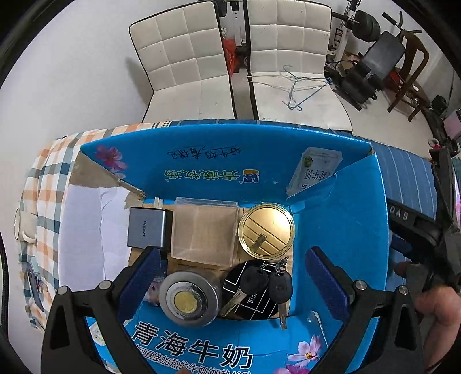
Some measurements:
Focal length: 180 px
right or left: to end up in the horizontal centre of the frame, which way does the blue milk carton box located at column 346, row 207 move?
left
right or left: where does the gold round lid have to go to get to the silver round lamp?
left
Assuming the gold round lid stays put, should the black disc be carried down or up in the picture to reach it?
up
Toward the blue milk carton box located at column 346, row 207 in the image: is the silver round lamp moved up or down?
up
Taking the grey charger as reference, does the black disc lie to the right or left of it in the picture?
right
